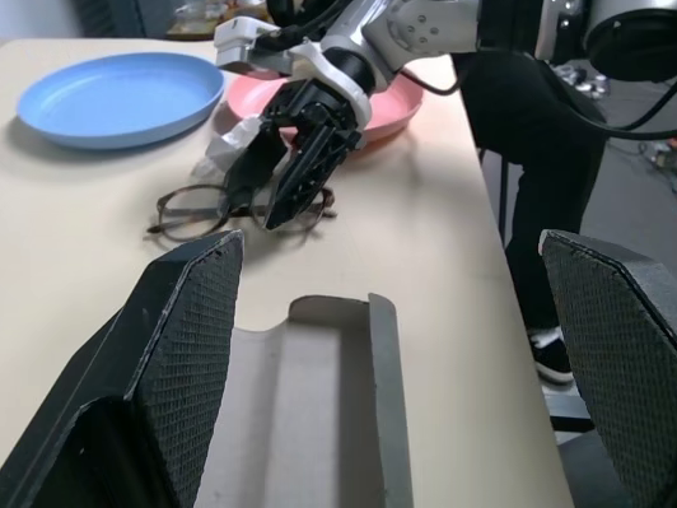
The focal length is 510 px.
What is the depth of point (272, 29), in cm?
33.7
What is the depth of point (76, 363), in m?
0.06
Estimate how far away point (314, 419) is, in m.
0.23
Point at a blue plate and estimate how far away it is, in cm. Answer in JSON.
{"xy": [126, 99], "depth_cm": 52.8}
